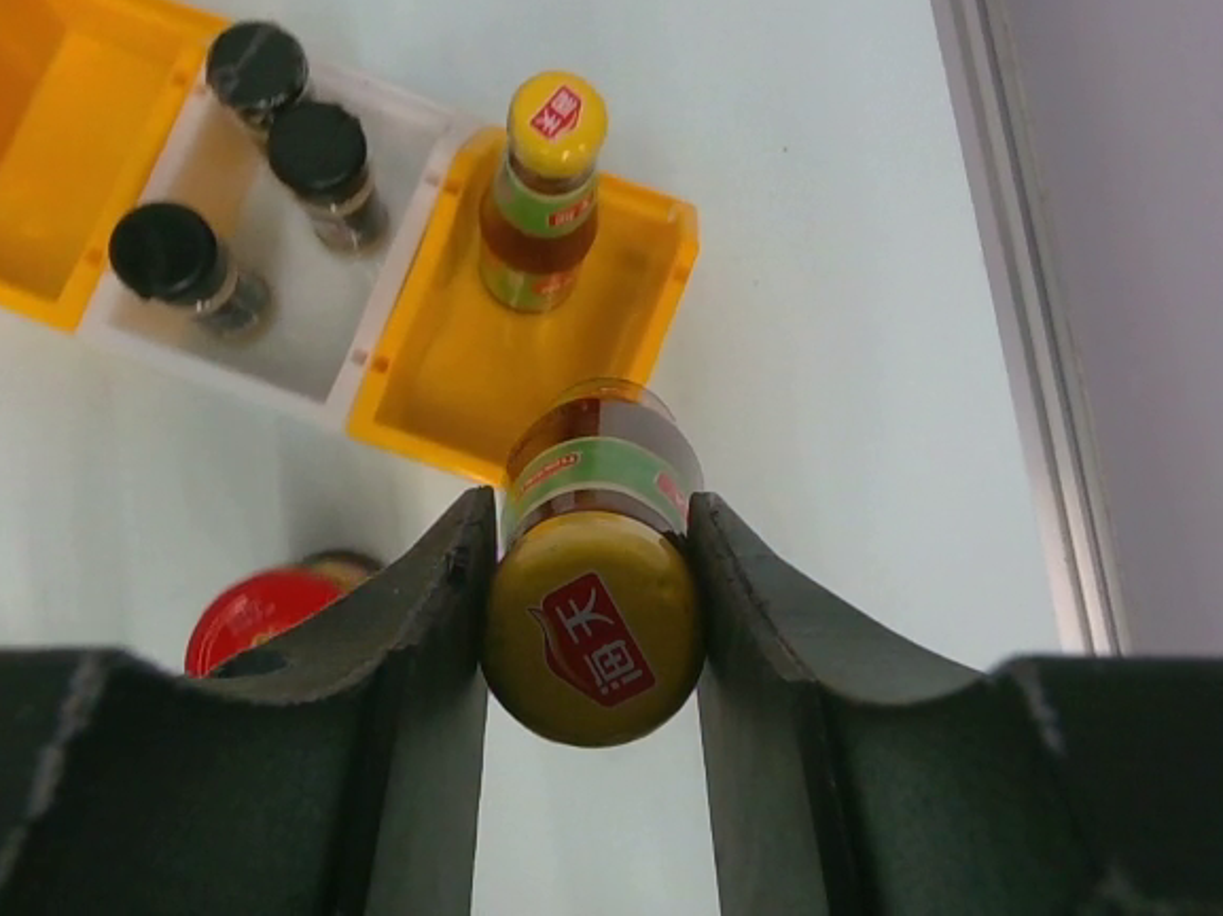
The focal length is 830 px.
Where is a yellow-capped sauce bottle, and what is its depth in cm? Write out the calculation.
Pixel: (594, 639)
Edge pixels: (501, 562), (685, 562)
Size in pixels = 685 - 501 = 184 px
True size ≈ 2.6 cm
Depth = focal length * true size / size in pixels = 830 * 2.6 / 184 = 11.7 cm
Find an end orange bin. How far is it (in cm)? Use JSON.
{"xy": [56, 68], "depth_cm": 43.5}
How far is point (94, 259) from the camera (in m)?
0.354
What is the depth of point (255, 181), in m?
0.441
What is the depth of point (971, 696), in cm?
4.0
